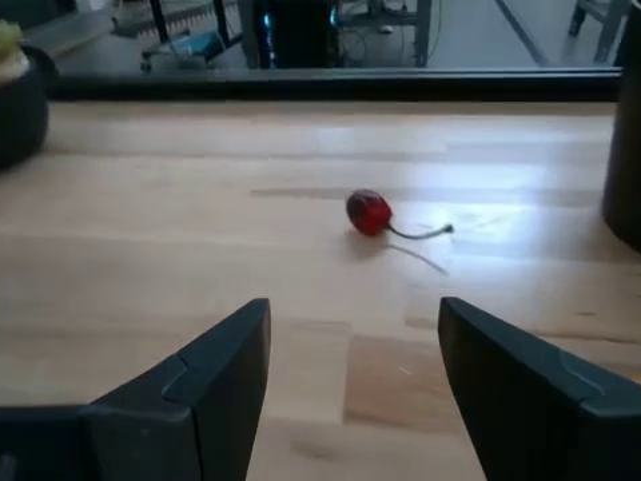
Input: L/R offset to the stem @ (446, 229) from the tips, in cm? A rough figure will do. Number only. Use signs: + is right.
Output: 6
